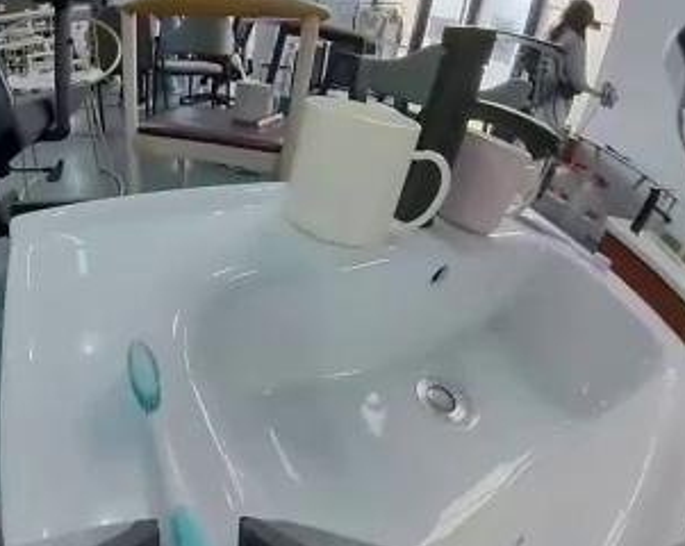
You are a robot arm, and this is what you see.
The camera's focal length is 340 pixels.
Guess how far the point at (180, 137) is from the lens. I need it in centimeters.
roughly 66.7cm

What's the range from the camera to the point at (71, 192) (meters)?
roughly 1.188m

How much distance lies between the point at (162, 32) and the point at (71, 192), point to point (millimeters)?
roughly 1308mm

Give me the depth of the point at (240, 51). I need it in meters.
roughly 2.531m

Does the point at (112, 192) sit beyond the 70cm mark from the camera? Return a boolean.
true

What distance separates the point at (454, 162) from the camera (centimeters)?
roughly 34.7cm

